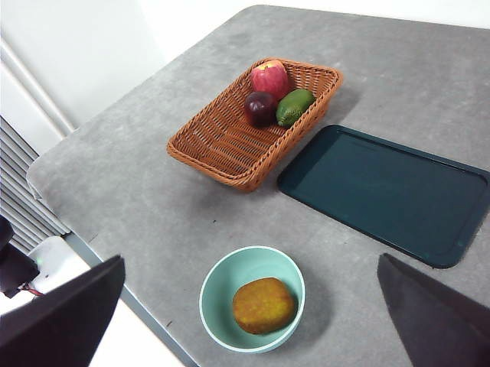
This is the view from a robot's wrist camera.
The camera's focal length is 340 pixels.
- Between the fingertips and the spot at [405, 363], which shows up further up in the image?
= the fingertips
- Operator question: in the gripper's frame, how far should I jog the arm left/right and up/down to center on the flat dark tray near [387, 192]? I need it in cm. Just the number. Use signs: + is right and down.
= [18.9, 11.6]
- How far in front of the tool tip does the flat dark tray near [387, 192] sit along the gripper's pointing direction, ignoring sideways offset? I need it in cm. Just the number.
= 34.1
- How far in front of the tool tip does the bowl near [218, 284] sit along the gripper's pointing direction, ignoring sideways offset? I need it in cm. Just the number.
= 23.5
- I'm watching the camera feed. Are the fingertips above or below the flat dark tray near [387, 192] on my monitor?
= below
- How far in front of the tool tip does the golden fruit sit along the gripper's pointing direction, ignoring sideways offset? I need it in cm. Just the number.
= 20.4
